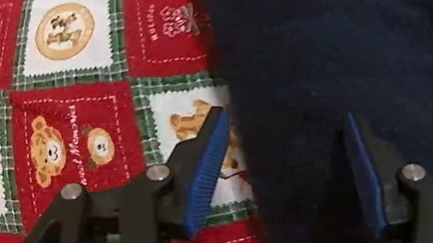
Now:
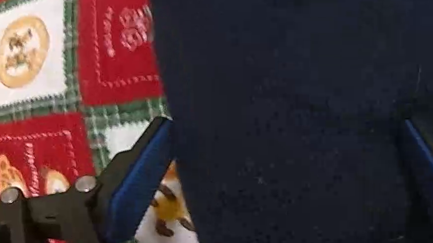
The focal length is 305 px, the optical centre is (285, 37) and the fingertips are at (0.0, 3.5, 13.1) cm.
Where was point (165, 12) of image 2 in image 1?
[220, 11]
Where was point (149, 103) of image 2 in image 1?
[188, 77]
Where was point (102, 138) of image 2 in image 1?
[147, 102]
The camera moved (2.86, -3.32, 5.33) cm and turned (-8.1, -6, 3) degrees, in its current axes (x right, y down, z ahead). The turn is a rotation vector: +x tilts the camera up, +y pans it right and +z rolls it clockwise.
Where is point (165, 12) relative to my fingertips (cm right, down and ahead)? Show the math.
Match in image 1: (220, 11)
Lens distortion: small
Without the rotation = (220, 11) rotated by (8.1, 6, -3) degrees = (249, -30)
Parallax in x = 249 - 165 = 84 px
Pixels from centre = 249 - 285 = -36 px
Depth = (focal length * move right - pixels from centre * move ahead) / parallax = (305 * 2.86 - (-36) * 5.33) / 84 = (872.3 - (-191.88)) / 84 = 1064.18 / 84 = 12.7 cm
Right of the camera: about -5.2 cm
Down from the camera: about -1.1 cm
From the fingertips = (right, down, depth) - fingertips = (-5.2, -1.1, 12.7) - (0.0, 3.5, 13.1) = (-5.2, -4.6, -0.4) cm
Would the fingertips close on that exact spot? no
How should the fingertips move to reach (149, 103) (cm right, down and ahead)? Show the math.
Match in image 1: (188, 77)
Lens distortion: too large to triangulate
Estimated depth: about 14.4 cm
Right of the camera: about -7.0 cm
Down from the camera: about 3.4 cm
From the fingertips = (right, down, depth) - fingertips = (-7.0, 3.4, 14.4) - (0.0, 3.5, 13.1) = (-7.0, -0.1, 1.3) cm
Would the fingertips close on that exact spot? no
